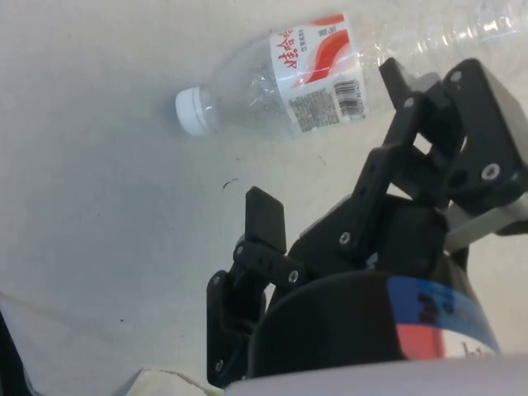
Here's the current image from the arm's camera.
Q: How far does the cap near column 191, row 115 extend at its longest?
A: 30 mm or so.
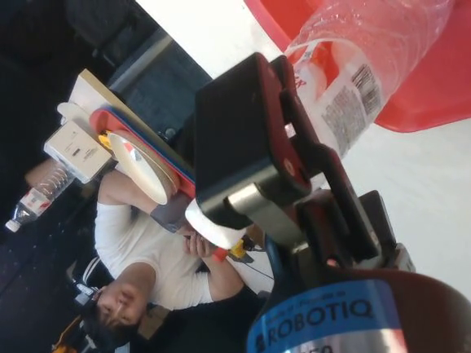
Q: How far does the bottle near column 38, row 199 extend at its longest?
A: 222 mm or so.
